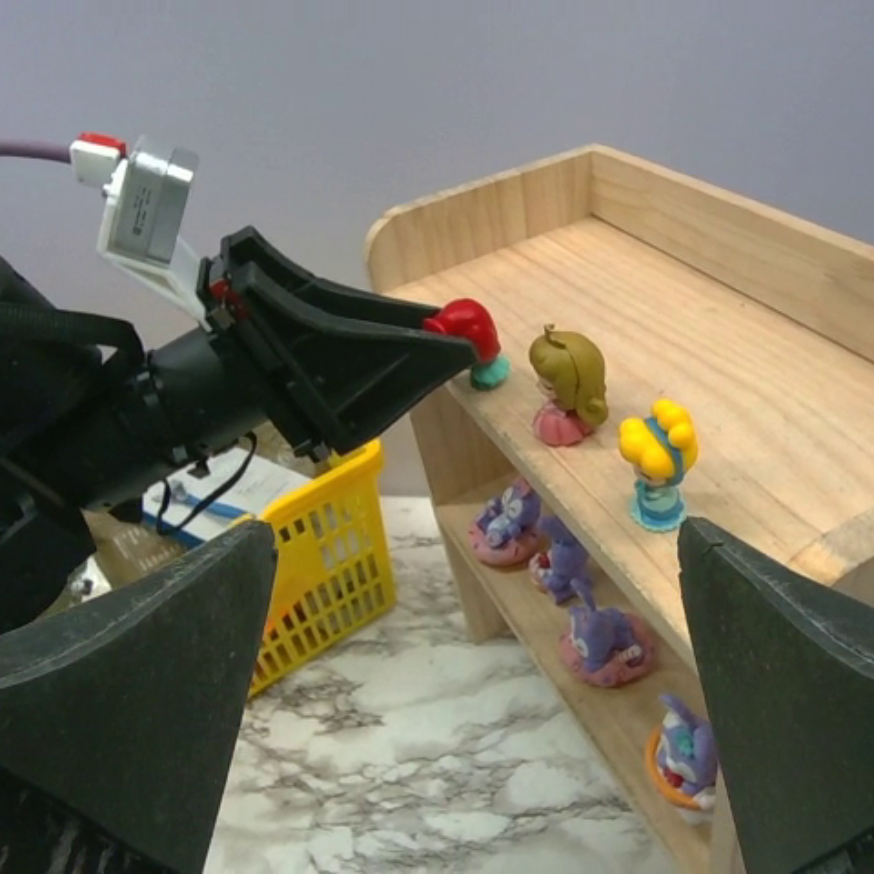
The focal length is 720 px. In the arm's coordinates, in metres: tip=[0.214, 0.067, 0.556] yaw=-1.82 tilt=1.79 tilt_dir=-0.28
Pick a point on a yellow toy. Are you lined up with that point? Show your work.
Yellow toy: at (661, 445)
Going straight down, the gripper lands at: (537, 809)
Error right in the image ≈ 0.060 m
Error up in the image ≈ 0.113 m
Image right, in the arm's axes = (cos(yaw), sin(yaw)) = (cos(-1.82), sin(-1.82)) = (-0.247, -0.969)
Image up, in the arm's axes = (-sin(yaw), cos(yaw)) = (0.969, -0.247)
Move = error right × image right + error up × image up = 0.060 × (-0.247, -0.969) + 0.113 × (0.969, -0.247) = (0.095, -0.086) m
Goal = tip + move = (0.214, 0.067) + (0.095, -0.086) = (0.309, -0.019) m
Distance to move = √(0.095² + (-0.086)²) = 0.128 m
Lined up (within 0.02 m)? 0.128 ≥ 0.02, so no
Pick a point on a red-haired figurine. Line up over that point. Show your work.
Red-haired figurine: at (467, 319)
Going straight down, the gripper lands at: (537, 809)
Error right in the image ≈ -0.019 m
Error up in the image ≈ 0.225 m
Image right, in the arm's axes = (cos(yaw), sin(yaw)) = (cos(-1.82), sin(-1.82)) = (-0.247, -0.969)
Image up, in the arm's axes = (-sin(yaw), cos(yaw)) = (0.969, -0.247)
Move = error right × image right + error up × image up = -0.019 × (-0.247, -0.969) + 0.225 × (0.969, -0.247) = (0.223, -0.037) m
Goal = tip + move = (0.214, 0.067) + (0.223, -0.037) = (0.437, 0.030) m
Distance to move = √(0.223² + (-0.037)²) = 0.226 m
Lined up to begin with (within 0.02 m)? 0.226 ≥ 0.02, so no
